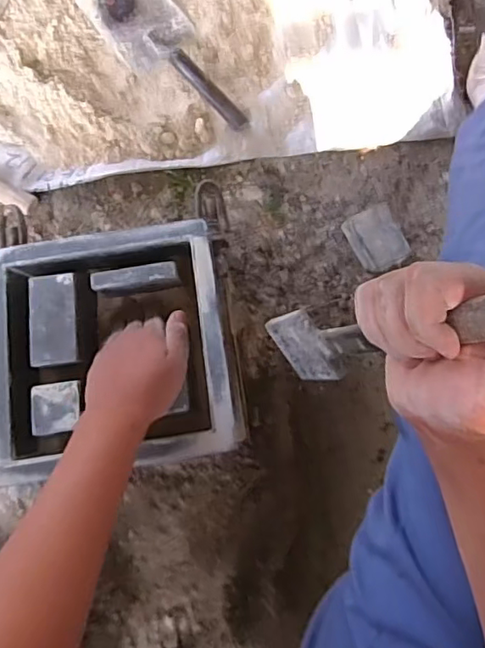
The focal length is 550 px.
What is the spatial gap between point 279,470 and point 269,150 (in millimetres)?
407

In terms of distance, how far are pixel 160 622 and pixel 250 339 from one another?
1.037ft

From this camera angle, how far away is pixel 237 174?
733 mm

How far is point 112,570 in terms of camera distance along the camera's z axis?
687 mm

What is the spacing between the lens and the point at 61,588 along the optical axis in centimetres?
39.5

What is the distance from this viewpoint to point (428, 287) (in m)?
0.26

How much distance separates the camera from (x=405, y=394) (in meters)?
0.32

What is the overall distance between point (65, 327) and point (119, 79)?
372 millimetres

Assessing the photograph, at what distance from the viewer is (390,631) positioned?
41.9 cm

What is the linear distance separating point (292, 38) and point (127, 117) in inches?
10.26

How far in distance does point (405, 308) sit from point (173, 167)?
1.721ft

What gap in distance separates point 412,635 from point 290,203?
489 millimetres

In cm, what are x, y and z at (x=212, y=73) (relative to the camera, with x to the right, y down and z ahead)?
(-4.1, -35.1, 72.9)

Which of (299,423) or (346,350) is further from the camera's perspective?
(299,423)

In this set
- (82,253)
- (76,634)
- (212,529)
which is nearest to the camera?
(76,634)

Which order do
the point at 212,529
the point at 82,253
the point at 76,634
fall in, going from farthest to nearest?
1. the point at 212,529
2. the point at 82,253
3. the point at 76,634

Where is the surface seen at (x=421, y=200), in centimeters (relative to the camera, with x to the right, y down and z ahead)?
(24.6, -17.1, 72.9)

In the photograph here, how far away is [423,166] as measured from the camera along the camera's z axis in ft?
2.40

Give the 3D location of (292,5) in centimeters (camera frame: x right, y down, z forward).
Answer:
(7.4, -46.4, 73.9)

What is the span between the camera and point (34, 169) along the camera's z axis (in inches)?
28.92

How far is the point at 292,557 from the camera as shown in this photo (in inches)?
26.65

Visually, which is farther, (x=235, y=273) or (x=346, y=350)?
(x=235, y=273)
